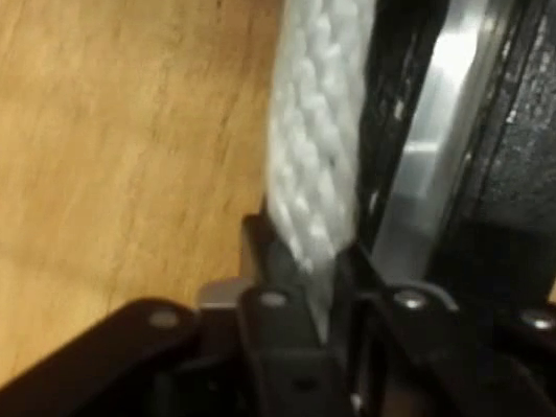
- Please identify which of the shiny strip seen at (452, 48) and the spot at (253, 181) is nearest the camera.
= shiny strip seen at (452, 48)
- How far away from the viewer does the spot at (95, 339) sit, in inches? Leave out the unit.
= 4.4
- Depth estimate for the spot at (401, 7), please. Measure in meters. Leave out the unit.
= 0.170
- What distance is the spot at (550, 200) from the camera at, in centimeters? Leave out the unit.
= 18.0
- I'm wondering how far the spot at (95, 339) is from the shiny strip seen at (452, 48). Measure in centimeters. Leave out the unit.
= 10.4
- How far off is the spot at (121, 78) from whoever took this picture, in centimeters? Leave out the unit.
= 23.3
